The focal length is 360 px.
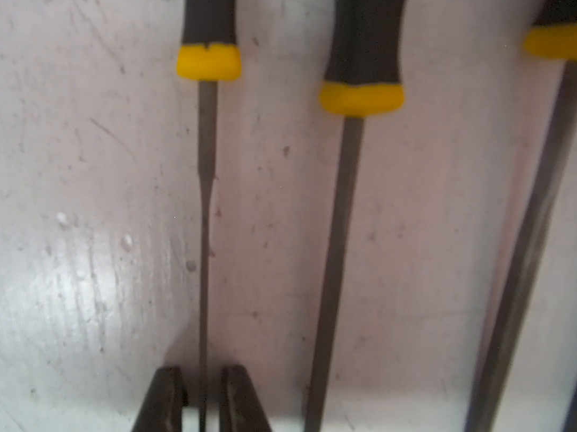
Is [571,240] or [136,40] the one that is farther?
[571,240]

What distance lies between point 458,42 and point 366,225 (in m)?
0.041

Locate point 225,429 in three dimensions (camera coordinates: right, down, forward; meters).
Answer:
(-0.015, 0.046, 0.085)

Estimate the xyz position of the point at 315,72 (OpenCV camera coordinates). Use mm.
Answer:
(5, -29, 79)

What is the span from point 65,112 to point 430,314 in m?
0.100

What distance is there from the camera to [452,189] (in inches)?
3.63

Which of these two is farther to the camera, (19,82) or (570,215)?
(570,215)

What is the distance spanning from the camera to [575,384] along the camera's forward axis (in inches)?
4.52

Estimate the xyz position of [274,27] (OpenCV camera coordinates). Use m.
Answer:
(-0.003, -0.037, 0.074)

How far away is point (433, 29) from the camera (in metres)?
0.080

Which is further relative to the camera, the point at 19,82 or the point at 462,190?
the point at 462,190

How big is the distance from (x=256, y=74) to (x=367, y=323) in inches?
2.55

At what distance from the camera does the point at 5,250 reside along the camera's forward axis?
0.078 metres

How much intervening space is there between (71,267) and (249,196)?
0.049 meters

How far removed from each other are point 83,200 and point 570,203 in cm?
11.3

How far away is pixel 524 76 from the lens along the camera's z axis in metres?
0.087

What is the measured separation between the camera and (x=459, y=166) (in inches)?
3.57

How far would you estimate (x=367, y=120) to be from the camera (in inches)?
3.30

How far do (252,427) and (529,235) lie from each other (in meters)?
0.076

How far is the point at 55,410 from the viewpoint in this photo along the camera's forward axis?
0.312ft

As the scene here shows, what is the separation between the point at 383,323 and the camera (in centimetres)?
10.1
